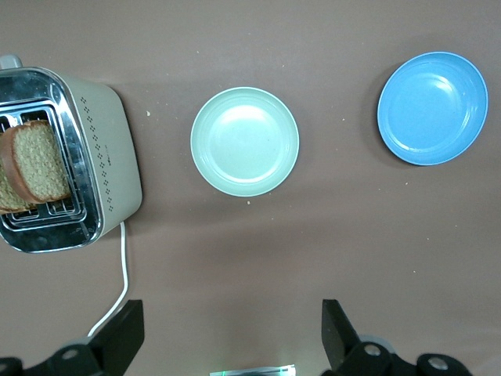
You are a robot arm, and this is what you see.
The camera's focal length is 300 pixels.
Operator: Would moving the gripper 62 cm in its pointing direction leave it still before the toaster @ (84, 113)? Reply YES or NO.
Robot: NO
Operator: How much do I need to move up or down, in my own frame, to center the gripper on the toaster @ (84, 113)?
Robot: 14.7 cm up
Operator: Which way should the end effector shift to line up with the toaster @ (84, 113), left or right?
Robot: left
